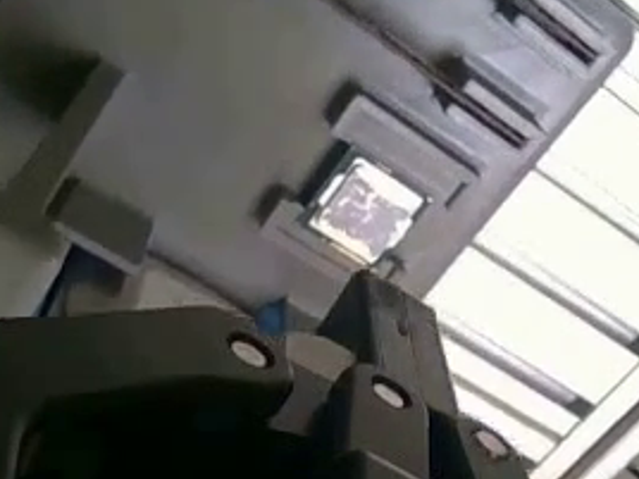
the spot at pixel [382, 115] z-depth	33.8 cm.
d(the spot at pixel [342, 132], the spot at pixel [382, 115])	1.5 cm.
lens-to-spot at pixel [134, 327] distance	10.5 cm.
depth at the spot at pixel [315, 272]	37.6 cm.
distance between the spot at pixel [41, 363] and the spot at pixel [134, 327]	1.5 cm.
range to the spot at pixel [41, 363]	9.1 cm.
